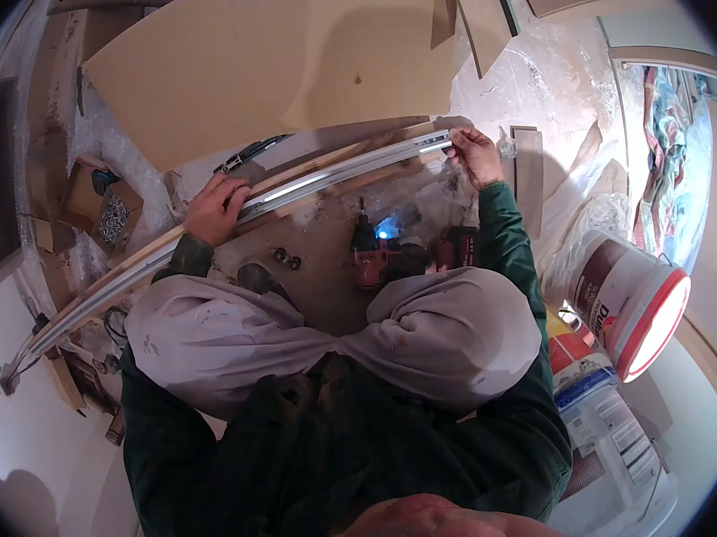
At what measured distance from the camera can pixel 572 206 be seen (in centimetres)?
53.3

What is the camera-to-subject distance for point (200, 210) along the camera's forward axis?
1.197 ft

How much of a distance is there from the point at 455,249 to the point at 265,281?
0.393 metres

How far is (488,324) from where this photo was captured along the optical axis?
0.672 ft

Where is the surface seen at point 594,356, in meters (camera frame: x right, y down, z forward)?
(0.460, 0.168, 0.369)

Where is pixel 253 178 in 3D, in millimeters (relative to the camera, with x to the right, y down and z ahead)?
(-203, -176, 490)

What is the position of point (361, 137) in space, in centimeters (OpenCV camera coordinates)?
(0.7, -24.3, 47.4)

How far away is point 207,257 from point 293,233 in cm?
19.9

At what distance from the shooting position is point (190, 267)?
1.214ft

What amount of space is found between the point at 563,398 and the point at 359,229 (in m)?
0.506

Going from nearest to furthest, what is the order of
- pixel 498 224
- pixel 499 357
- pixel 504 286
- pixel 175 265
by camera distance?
pixel 499 357 → pixel 504 286 → pixel 175 265 → pixel 498 224

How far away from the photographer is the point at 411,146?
1.436 feet

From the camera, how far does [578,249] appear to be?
539 millimetres

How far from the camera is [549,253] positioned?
1.931ft

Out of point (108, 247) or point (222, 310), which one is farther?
point (108, 247)

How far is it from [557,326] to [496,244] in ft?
1.023

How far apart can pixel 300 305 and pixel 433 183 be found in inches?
15.31

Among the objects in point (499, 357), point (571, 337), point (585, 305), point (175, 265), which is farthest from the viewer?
point (585, 305)

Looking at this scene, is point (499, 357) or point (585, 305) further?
point (585, 305)

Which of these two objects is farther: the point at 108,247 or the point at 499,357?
the point at 108,247

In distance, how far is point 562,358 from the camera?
418 mm

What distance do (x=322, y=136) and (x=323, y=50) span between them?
22.2cm

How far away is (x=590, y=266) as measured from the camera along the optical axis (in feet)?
1.641
